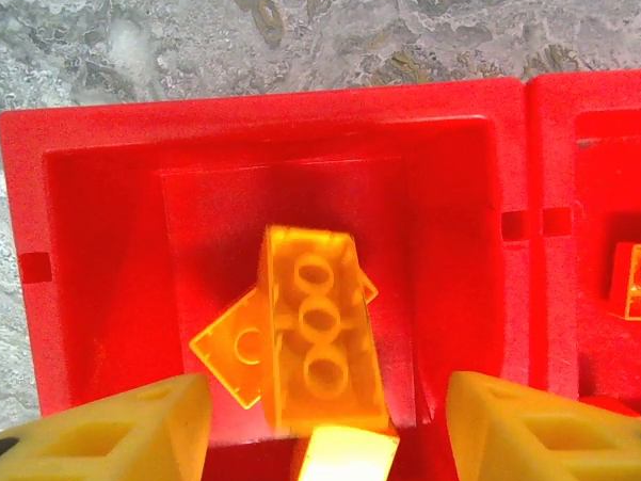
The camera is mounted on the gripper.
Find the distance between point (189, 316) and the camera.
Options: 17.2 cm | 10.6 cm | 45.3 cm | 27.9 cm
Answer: 17.2 cm
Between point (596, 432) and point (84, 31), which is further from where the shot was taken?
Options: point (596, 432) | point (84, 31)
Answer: point (84, 31)
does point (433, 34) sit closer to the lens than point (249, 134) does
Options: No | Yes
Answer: No
